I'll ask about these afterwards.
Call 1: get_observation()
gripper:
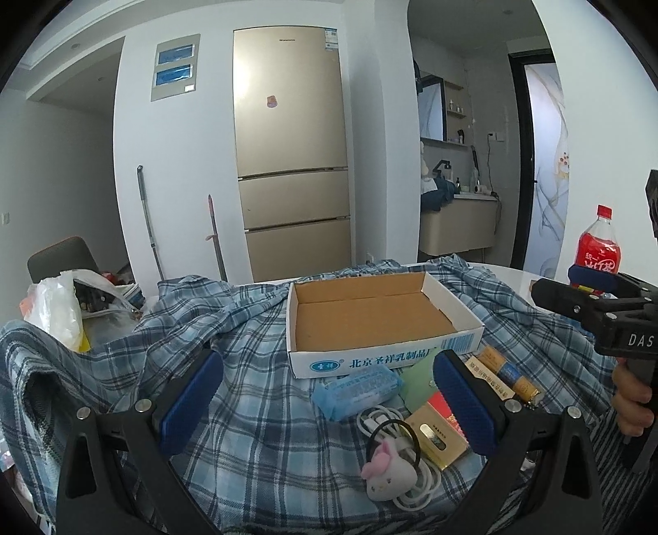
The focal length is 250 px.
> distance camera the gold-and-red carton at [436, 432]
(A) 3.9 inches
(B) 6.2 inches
B
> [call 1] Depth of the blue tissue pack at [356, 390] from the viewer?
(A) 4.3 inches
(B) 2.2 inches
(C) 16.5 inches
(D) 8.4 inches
D
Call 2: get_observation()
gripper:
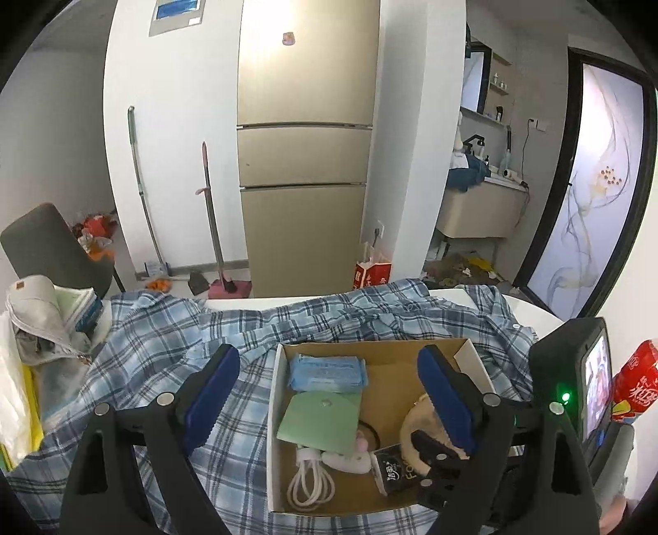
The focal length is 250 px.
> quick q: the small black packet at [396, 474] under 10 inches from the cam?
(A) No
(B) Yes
B
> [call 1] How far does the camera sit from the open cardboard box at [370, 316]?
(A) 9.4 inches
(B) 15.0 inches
B
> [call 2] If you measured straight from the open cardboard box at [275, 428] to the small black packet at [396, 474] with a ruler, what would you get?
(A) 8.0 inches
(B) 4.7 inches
B
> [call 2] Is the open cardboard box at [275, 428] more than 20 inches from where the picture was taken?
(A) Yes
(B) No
B
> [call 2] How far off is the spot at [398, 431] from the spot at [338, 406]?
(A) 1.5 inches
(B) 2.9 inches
B
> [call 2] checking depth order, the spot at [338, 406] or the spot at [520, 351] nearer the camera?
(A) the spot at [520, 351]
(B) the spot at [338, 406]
B
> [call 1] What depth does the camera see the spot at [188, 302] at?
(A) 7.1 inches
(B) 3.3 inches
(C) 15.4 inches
C
